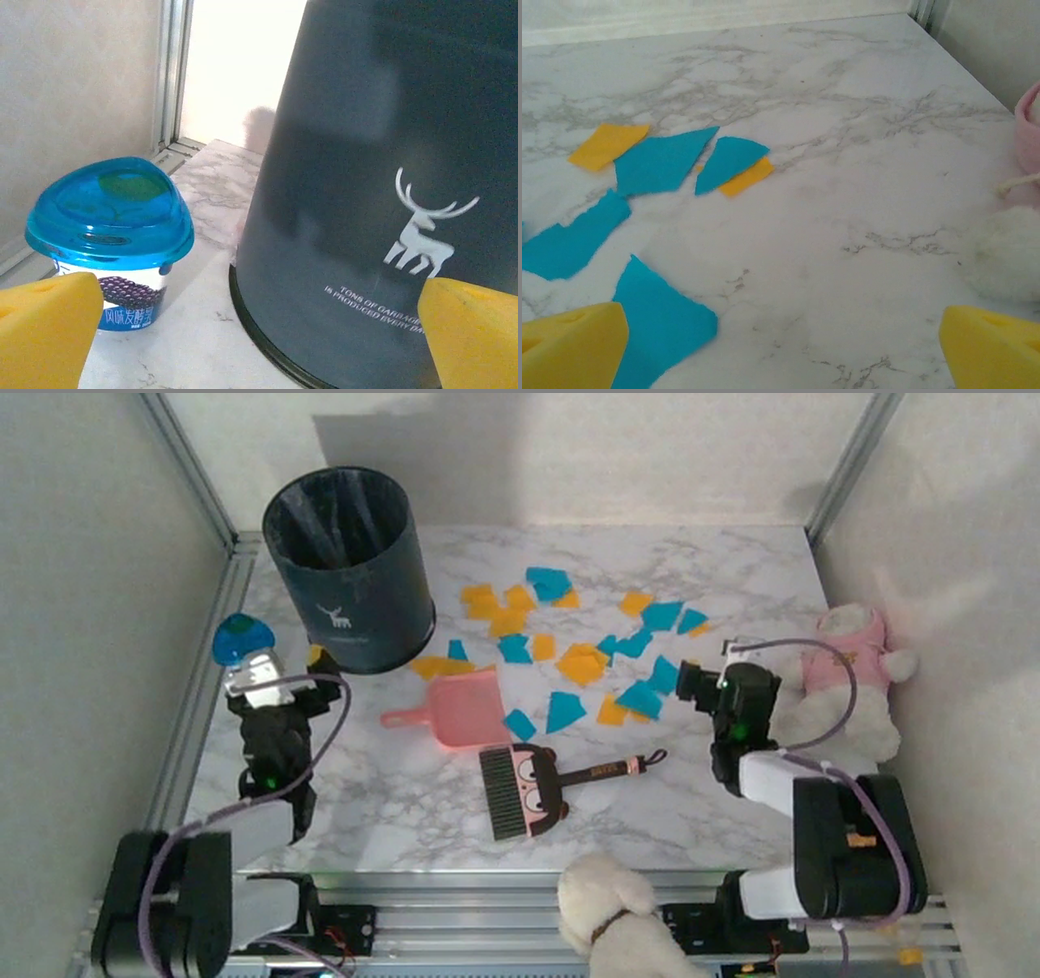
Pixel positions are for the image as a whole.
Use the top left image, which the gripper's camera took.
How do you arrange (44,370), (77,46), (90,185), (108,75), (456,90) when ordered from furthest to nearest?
(108,75)
(77,46)
(90,185)
(456,90)
(44,370)

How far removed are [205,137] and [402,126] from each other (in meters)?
0.465

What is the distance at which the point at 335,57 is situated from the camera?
6.16 inches

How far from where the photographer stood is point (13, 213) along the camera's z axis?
30.8 cm

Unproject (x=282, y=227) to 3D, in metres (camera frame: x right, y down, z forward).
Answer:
(0.017, 0.023, 0.213)

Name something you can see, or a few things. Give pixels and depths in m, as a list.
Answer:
- blue-lidded cup [109, 235]: 0.186 m

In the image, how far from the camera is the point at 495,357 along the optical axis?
0.064 m

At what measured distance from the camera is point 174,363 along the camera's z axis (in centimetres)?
23.3

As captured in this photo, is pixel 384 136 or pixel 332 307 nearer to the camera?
pixel 384 136

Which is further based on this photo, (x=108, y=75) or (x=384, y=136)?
(x=108, y=75)

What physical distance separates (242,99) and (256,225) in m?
0.322

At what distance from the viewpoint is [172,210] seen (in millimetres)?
209

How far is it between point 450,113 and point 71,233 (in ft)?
0.659

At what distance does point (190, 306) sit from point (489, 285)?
0.713 ft

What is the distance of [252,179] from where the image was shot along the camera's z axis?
47.9 centimetres

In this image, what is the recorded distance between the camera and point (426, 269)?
0.163 metres

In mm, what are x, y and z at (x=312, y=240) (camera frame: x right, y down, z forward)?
(33, 29, 193)

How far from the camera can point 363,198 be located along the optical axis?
16.2cm
